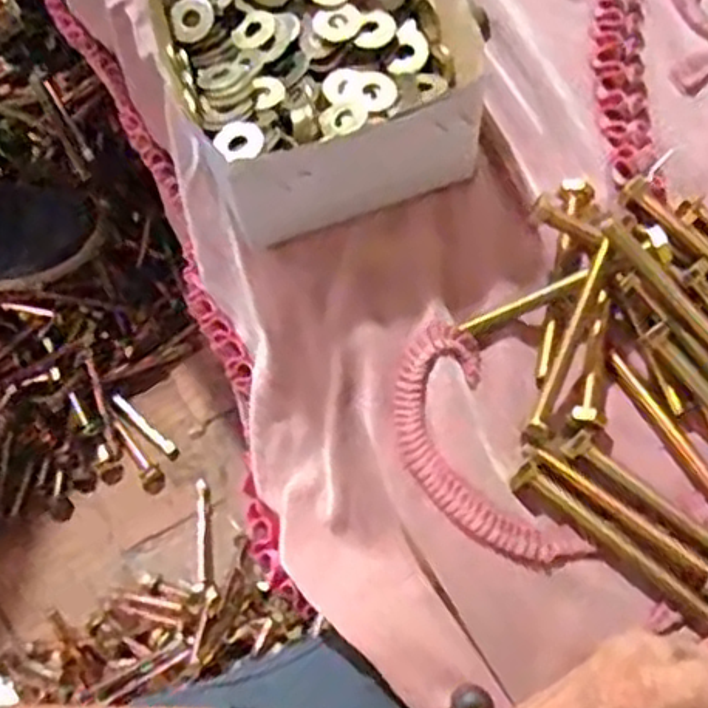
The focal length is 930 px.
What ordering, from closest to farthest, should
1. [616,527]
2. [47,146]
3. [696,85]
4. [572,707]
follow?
[572,707] → [616,527] → [696,85] → [47,146]

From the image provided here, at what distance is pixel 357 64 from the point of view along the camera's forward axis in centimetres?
49.7

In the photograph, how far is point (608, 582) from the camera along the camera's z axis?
16.04 inches

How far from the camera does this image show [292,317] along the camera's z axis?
0.476 metres

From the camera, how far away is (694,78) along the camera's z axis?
513mm

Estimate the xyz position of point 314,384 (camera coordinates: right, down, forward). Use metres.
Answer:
(-0.020, 0.016, 0.482)

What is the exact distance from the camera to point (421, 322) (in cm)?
45.6

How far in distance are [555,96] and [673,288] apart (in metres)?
0.140

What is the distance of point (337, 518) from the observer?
481 millimetres

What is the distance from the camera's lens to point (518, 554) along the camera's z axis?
0.411 metres

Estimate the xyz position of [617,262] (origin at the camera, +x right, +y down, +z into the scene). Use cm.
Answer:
(12.4, -4.3, 43.7)

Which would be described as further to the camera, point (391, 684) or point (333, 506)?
point (333, 506)

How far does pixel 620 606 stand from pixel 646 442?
78 millimetres

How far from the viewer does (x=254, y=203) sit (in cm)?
44.6

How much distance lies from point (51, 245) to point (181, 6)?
1.522 ft

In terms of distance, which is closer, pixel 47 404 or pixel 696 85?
pixel 696 85

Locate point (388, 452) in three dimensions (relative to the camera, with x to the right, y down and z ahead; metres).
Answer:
(0.017, 0.048, 0.453)

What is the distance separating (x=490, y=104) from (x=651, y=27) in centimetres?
13.9

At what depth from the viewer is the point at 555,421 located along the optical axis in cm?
43.8

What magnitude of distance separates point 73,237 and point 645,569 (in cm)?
68.9

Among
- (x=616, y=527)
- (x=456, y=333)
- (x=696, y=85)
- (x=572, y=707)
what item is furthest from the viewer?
(x=696, y=85)

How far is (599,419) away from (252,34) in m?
0.275

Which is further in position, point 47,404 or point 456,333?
point 47,404
